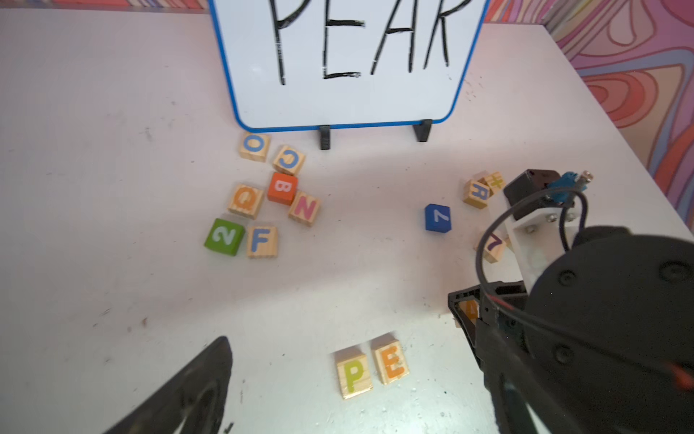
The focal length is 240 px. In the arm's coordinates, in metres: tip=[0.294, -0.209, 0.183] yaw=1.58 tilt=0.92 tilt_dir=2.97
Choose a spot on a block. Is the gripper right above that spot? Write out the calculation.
Block: pixel (227, 232)
Going straight down, the gripper lands at: (310, 339)
Offset right in the picture ≈ -0.093 m
Offset up in the picture ≈ 0.096 m
Picture right, in the arm's axes = (cos(yaw), sin(yaw)) = (cos(1.58), sin(1.58)) = (-0.009, 1.000)
Picture up, in the arm's axes = (-sin(yaw), cos(yaw)) = (-1.000, -0.009)
Move = offset right × picture right + offset up × picture up = -0.093 × (-0.009, 1.000) + 0.096 × (-1.000, -0.009) = (-0.095, -0.094) m
New position = tip + move = (0.294, -0.209) + (-0.095, -0.094) = (0.199, -0.303) m
Length of the move = √((-0.095)² + (-0.094)²) = 0.134 m
Lined up (within 0.02 m)? 0.134 ≥ 0.02, so no
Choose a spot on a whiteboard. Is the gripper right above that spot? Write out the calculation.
Whiteboard: pixel (309, 71)
Going straight down, the gripper lands at: (310, 339)
Offset right in the picture ≈ -0.024 m
Offset up in the picture ≈ 0.259 m
Picture right, in the arm's axes = (cos(yaw), sin(yaw)) = (cos(1.58), sin(1.58)) = (-0.009, 1.000)
Picture up, in the arm's axes = (-sin(yaw), cos(yaw)) = (-1.000, -0.009)
Move = offset right × picture right + offset up × picture up = -0.024 × (-0.009, 1.000) + 0.259 × (-1.000, -0.009) = (-0.259, -0.026) m
New position = tip + move = (0.294, -0.209) + (-0.259, -0.026) = (0.035, -0.235) m
Length of the move = √((-0.259)² + (-0.026)²) = 0.260 m
Lined up (within 0.02 m)? 0.260 ≥ 0.02, so no
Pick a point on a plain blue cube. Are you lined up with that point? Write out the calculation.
Plain blue cube: pixel (437, 213)
Going straight down, the gripper lands at: (310, 339)
Offset right in the picture ≈ 0.153 m
Offset up in the picture ≈ 0.137 m
Picture right, in the arm's axes = (cos(yaw), sin(yaw)) = (cos(1.58), sin(1.58)) = (-0.009, 1.000)
Picture up, in the arm's axes = (-sin(yaw), cos(yaw)) = (-1.000, -0.009)
Move = offset right × picture right + offset up × picture up = 0.153 × (-0.009, 1.000) + 0.137 × (-1.000, -0.009) = (-0.138, 0.152) m
New position = tip + move = (0.294, -0.209) + (-0.138, 0.152) = (0.156, -0.057) m
Length of the move = √((-0.138)² + 0.152²) = 0.205 m
Lined up (within 0.02 m)? 0.205 ≥ 0.02, so no
